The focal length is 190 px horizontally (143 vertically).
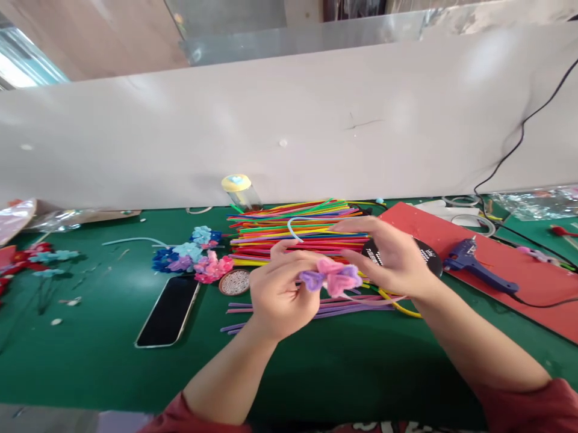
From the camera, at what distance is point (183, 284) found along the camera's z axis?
42.9 cm

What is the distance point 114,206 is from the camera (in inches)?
29.24

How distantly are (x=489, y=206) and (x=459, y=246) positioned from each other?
0.24m

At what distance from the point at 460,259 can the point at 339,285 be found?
0.36 meters

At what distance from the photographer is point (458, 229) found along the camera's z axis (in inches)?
15.83

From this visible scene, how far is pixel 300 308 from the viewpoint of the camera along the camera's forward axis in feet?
0.49

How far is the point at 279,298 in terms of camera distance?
0.15 m

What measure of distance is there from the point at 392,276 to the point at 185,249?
0.43 metres

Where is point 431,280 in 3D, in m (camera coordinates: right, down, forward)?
(0.136, 0.081, 0.165)

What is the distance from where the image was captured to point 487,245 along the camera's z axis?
36.1 centimetres

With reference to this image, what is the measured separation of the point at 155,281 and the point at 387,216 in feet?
1.97

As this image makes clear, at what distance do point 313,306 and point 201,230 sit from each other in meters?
0.41

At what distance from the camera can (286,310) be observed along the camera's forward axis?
14.8cm

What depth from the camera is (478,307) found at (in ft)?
0.98

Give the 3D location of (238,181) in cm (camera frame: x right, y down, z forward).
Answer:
(-11.8, -11.1, 46.3)

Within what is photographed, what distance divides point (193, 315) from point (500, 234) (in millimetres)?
703

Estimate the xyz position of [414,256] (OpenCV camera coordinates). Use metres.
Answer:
(0.112, 0.047, 0.156)

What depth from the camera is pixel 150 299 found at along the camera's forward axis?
42.9 centimetres
